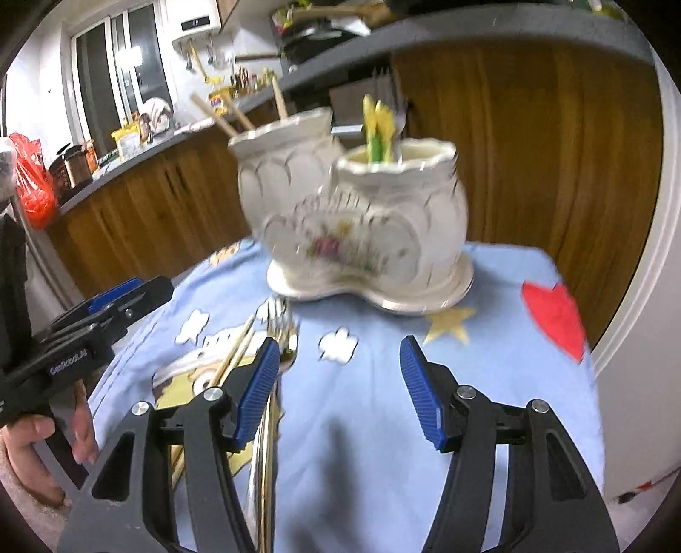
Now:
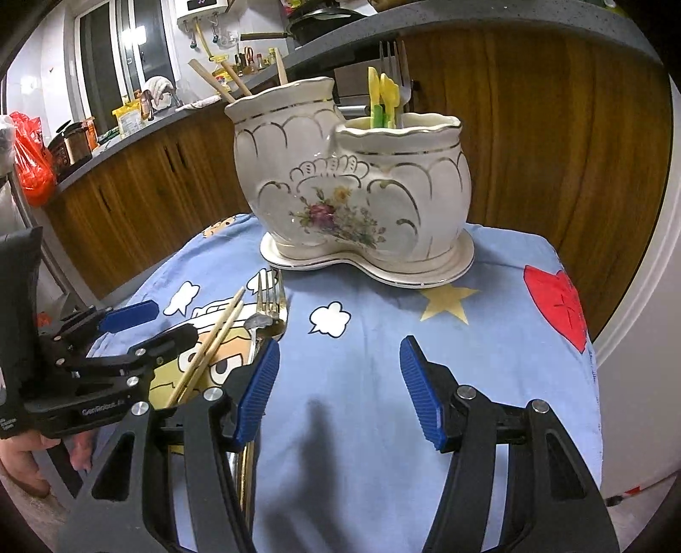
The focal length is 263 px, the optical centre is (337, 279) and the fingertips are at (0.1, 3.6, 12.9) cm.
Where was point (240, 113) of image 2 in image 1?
[243, 152]
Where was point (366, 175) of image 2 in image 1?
[368, 208]
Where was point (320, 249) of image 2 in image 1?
[325, 279]
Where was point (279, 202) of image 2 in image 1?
[284, 237]
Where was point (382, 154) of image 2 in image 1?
[382, 188]
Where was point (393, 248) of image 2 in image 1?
[396, 276]
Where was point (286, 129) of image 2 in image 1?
[288, 165]
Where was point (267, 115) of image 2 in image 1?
[269, 152]
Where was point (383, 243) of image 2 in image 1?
[386, 272]
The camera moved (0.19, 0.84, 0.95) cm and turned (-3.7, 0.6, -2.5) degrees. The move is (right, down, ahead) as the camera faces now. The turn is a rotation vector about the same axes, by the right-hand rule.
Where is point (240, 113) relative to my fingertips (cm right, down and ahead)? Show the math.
In image 1: (243, 152)
Lens distortion: too large to triangulate
Estimated depth ≈ 13.7 cm
Right of the camera ≈ -6.3 cm
Down from the camera ≈ -10.8 cm
From the fingertips = (right, down, depth) - fingertips = (-6.3, -10.8, 13.7) - (0.1, 3.6, 12.9) = (-6.4, -14.4, 0.8) cm
Between the fingers? no
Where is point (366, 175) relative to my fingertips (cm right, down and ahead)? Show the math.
In image 1: (368, 208)
Lens distortion: too large to triangulate
Estimated depth ≈ 13.6 cm
Right of the camera ≈ 1.6 cm
Down from the camera ≈ -5.8 cm
From the fingertips = (right, down, depth) - fingertips = (1.6, -5.8, 13.6) - (0.1, 3.6, 12.9) = (1.5, -9.4, 0.7) cm
Between the fingers? no
